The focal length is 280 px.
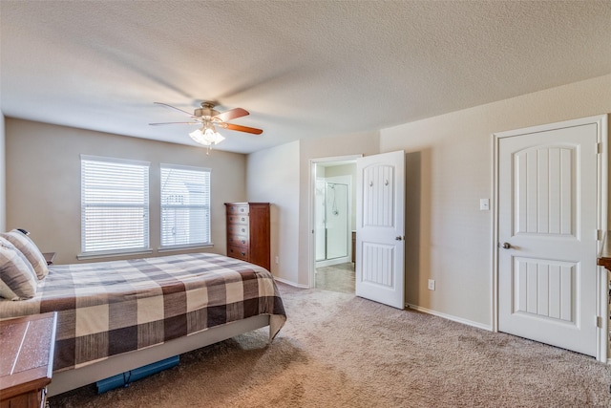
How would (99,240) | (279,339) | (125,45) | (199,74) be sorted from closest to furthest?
1. (125,45)
2. (199,74)
3. (279,339)
4. (99,240)

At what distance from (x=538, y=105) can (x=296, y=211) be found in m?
3.13

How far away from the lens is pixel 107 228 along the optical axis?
4.04 m

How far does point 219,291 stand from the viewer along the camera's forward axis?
88.7 inches

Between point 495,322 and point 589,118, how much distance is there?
2.01 meters

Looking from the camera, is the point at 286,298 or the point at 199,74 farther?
the point at 286,298

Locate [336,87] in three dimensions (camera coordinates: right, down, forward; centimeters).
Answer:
(27, -103, 250)

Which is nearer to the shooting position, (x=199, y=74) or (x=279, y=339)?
(x=199, y=74)

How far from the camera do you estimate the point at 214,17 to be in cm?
159

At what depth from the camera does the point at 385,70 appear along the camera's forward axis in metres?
2.19

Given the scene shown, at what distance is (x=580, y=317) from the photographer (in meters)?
2.37

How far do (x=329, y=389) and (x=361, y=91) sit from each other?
242 centimetres

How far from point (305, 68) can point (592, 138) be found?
7.99 ft

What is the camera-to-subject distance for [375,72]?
2.22 meters

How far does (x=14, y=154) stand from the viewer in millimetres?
3381

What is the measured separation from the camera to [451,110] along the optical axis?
10.0 ft

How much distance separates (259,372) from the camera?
2.15 m

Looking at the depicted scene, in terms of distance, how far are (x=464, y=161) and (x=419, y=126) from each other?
0.69 m

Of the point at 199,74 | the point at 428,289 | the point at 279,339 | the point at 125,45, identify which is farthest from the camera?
the point at 428,289

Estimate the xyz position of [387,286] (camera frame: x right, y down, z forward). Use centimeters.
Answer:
(103, 104, 357)

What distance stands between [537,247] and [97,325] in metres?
3.55

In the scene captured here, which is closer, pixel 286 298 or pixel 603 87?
pixel 603 87

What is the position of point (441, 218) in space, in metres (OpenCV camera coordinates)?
(1.56, 0.16, 3.24)
